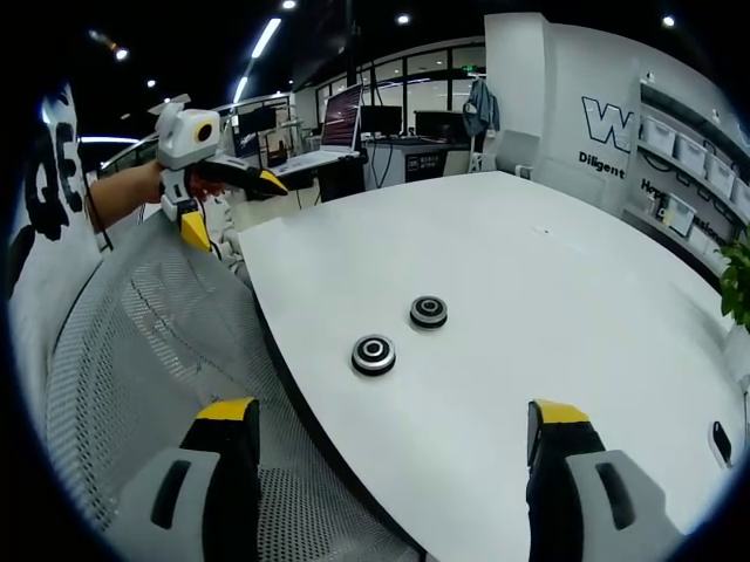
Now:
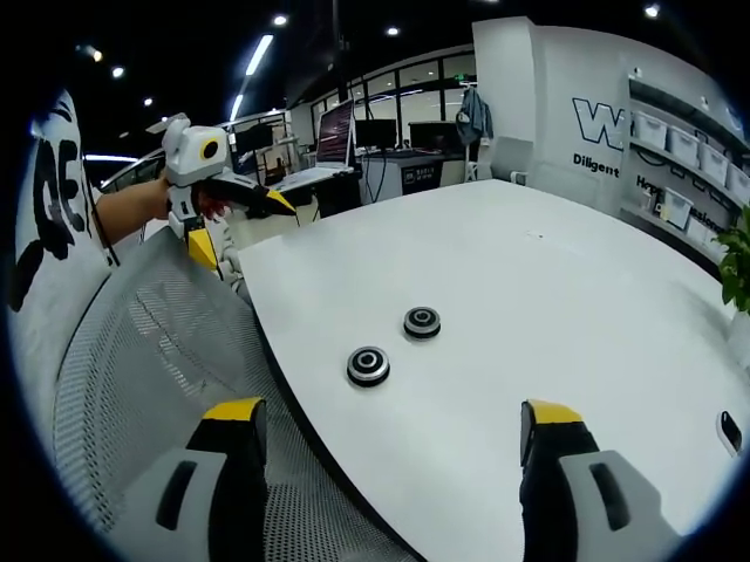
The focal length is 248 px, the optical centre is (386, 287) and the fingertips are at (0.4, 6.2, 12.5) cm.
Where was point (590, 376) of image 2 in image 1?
[593, 376]
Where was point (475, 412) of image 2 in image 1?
[480, 407]
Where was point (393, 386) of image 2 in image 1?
[398, 376]
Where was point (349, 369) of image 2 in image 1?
[354, 357]
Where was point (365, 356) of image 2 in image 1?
[370, 344]
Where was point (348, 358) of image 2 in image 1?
[353, 346]
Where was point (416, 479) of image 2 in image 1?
[420, 473]
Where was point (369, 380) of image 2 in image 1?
[374, 370]
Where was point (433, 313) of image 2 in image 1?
[440, 302]
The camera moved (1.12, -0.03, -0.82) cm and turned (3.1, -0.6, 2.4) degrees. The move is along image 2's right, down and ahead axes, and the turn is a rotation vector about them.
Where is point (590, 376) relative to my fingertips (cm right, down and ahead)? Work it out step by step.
Same point in image 1: (593, 376)
Lens distortion: too large to triangulate
Depth: about 19.9 cm
Right of the camera: about 23.4 cm
Down from the camera: about 10.2 cm
From the fingertips = (right, down, depth) - fingertips = (23.4, 10.2, 19.9) - (0.4, 6.2, 12.5) = (23.0, 4.0, 7.4) cm
Is that point where the fingertips would close? no
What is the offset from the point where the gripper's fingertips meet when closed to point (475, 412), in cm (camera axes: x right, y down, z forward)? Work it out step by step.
Same point in image 1: (480, 407)
Lens distortion: too large to triangulate
Depth: about 19.8 cm
Right of the camera: about 8.2 cm
Down from the camera: about 11.6 cm
From the fingertips = (right, down, depth) - fingertips = (8.2, 11.6, 19.8) - (0.4, 6.2, 12.5) = (7.8, 5.4, 7.3) cm
Is that point where the fingertips would close? no
